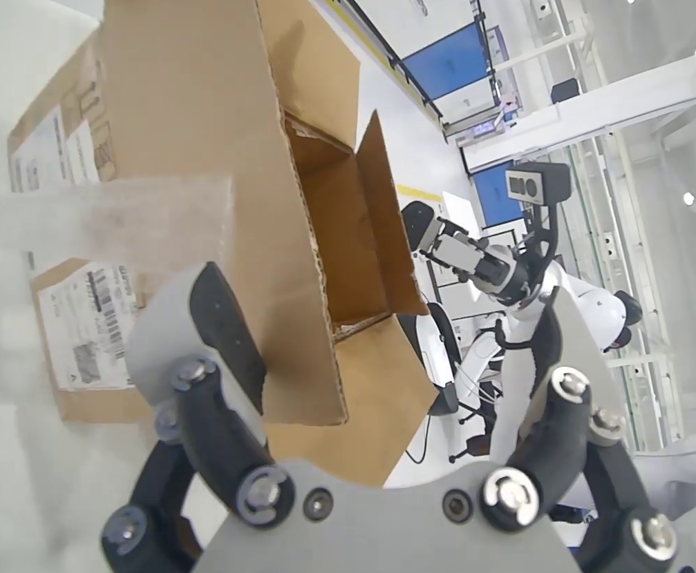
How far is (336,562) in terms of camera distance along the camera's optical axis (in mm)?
52

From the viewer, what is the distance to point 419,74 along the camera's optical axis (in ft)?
12.87

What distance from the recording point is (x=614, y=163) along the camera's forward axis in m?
5.36

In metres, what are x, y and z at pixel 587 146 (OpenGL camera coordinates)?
(4.486, 2.652, -5.540)

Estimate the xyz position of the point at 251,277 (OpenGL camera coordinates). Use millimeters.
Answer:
(-41, 4, -145)

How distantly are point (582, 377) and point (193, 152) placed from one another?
0.563ft

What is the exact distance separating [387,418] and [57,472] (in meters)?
0.26

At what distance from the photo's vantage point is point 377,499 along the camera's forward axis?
0.06 metres

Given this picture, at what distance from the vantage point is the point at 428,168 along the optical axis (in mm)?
4190

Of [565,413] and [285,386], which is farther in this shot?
[285,386]

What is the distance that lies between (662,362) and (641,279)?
5.222 ft

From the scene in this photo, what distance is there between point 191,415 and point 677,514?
67.2 centimetres

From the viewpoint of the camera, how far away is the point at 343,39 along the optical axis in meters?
2.66

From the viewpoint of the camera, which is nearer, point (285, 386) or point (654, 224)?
point (285, 386)

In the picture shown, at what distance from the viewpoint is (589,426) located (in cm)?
7.3

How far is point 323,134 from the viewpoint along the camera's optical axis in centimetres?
39.1

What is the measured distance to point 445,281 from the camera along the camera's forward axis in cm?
313.1

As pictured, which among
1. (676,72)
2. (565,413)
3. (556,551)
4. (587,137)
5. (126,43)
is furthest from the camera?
(587,137)

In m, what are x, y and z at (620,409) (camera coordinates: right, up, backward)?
(0.068, -0.031, -0.075)

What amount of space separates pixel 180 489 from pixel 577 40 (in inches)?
284.35

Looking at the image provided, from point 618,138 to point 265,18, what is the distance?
733.1 cm

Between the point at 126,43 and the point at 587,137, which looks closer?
the point at 126,43

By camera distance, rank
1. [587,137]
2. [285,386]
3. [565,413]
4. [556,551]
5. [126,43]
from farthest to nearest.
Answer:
[587,137] > [126,43] > [285,386] > [565,413] > [556,551]
